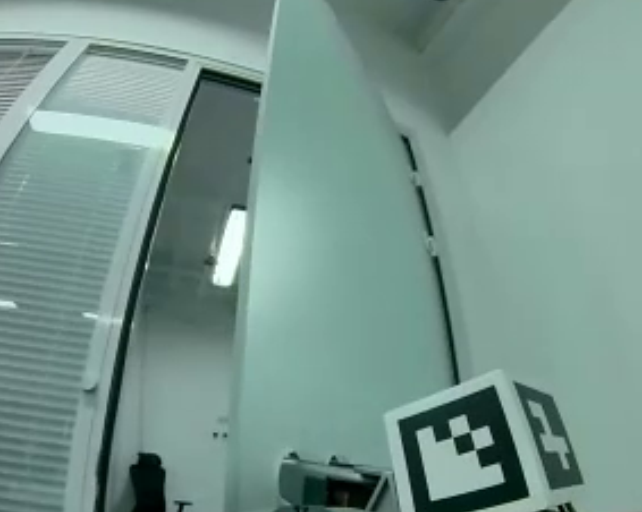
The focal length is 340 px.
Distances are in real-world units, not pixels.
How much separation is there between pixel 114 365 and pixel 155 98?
829 mm

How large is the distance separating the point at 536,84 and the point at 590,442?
1.228 metres

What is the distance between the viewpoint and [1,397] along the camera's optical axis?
43.1 centimetres

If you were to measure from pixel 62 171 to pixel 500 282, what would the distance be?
1341mm

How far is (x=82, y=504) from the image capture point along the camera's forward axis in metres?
0.391

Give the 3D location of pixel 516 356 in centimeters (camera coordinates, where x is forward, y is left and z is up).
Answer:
(97.8, -62.4, -29.3)

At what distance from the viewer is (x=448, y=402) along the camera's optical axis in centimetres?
14.7

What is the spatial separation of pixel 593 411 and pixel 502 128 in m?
1.076

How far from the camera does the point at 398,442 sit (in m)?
0.149

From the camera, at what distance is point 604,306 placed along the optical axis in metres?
0.777

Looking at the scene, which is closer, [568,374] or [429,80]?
[568,374]

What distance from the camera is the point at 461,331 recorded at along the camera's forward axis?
0.950 meters

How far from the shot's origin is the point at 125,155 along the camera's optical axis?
0.829 metres

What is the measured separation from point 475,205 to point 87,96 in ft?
4.563

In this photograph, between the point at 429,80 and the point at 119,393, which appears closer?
the point at 119,393

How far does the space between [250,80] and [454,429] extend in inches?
51.43

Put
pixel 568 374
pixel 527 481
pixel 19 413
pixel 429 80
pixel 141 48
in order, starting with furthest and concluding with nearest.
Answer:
pixel 429 80
pixel 141 48
pixel 568 374
pixel 19 413
pixel 527 481

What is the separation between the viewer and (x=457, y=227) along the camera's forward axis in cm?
122.2

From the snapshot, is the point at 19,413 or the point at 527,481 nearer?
the point at 527,481

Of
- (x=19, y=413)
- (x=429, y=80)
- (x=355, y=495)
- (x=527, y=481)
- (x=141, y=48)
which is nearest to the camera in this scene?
(x=527, y=481)

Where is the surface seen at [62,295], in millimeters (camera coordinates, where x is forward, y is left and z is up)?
(580, 514, -55)

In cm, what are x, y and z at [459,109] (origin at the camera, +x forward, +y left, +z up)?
(180.4, -73.2, 80.5)

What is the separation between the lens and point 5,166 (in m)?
0.675
